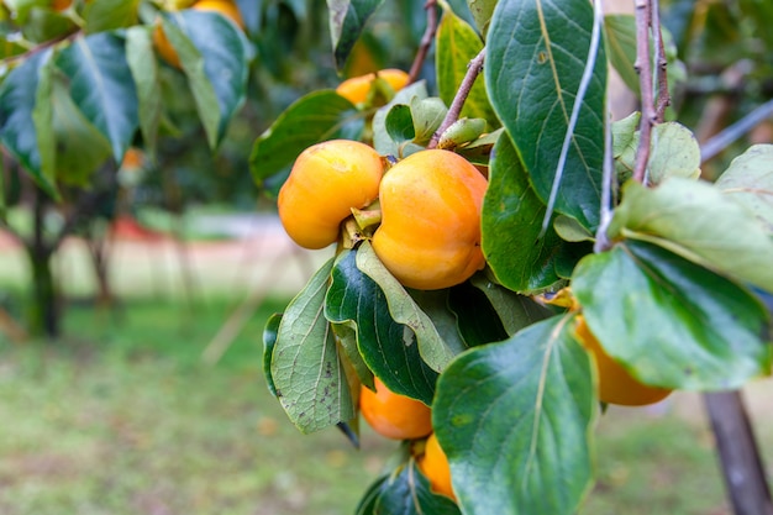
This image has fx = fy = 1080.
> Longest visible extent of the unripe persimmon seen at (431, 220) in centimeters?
7.4cm.
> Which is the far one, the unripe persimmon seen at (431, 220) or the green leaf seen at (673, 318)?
The unripe persimmon.
